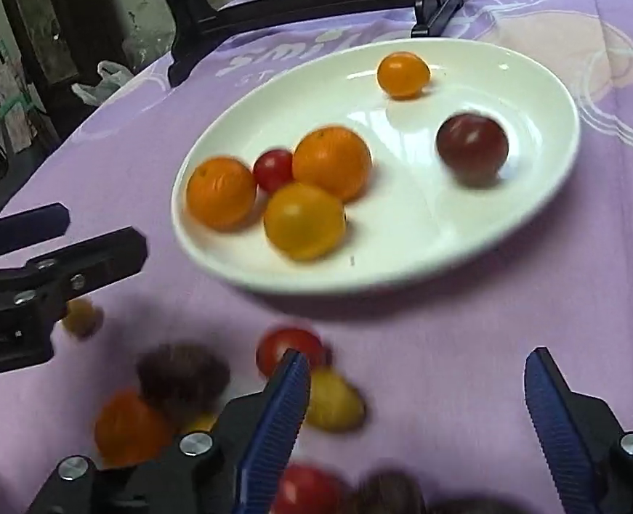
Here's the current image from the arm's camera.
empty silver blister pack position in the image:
not in view
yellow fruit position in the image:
x=333, y=401
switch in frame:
no
